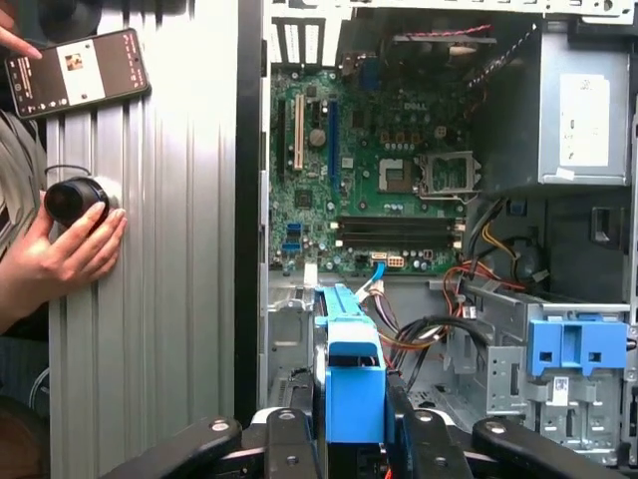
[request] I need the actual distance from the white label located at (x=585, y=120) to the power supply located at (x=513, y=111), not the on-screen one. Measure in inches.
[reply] 2.5 in
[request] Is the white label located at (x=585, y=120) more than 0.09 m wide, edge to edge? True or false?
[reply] false
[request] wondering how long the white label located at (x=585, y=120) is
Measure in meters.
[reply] 0.079 m
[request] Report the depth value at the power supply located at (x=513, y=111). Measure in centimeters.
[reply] 38.0 cm
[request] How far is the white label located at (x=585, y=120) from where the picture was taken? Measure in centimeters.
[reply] 33.7 cm
